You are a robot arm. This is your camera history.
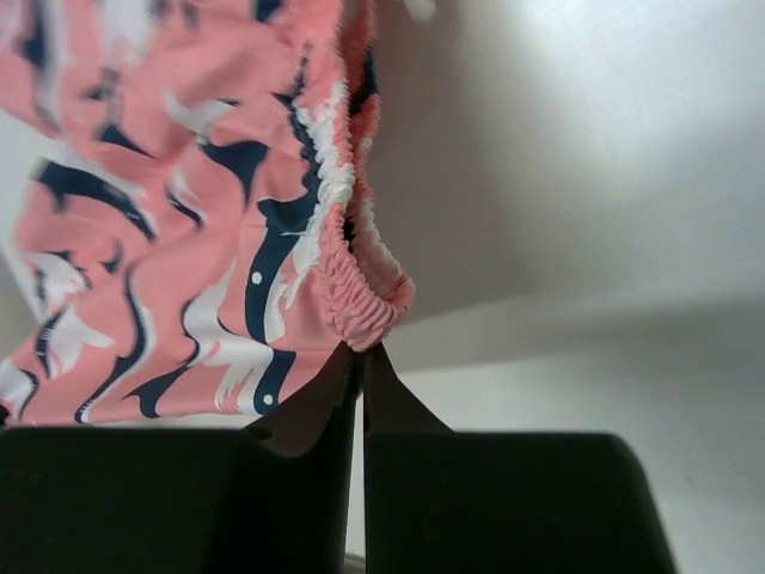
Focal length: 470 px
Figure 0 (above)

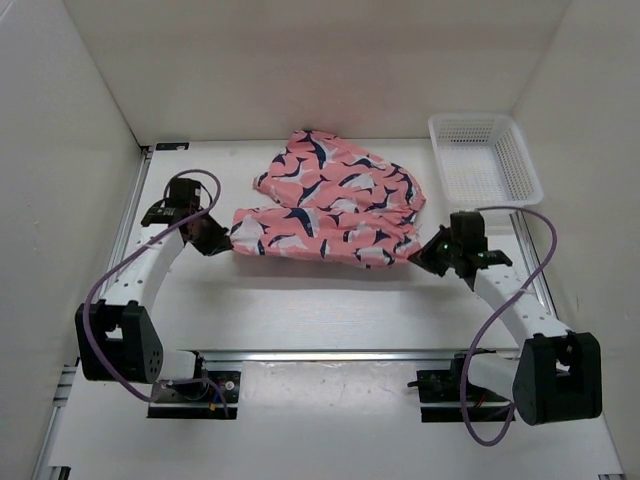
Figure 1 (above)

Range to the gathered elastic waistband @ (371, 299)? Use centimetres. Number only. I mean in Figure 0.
12.7
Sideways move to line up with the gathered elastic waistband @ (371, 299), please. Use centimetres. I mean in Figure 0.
0.3 right
